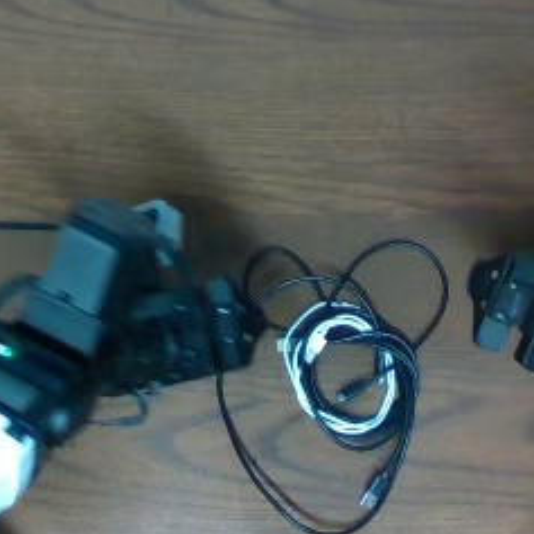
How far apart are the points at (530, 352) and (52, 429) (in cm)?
30.0
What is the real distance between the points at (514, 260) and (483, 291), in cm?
6.5
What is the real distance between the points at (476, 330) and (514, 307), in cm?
2.8
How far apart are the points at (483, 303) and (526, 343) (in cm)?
5.8
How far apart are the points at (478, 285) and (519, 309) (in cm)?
5.9
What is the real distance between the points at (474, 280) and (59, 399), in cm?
32.0
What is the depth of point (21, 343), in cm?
57.2
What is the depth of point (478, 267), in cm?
72.1
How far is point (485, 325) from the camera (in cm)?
66.3
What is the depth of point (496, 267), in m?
0.68
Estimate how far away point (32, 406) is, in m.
0.54
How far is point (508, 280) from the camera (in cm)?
64.8
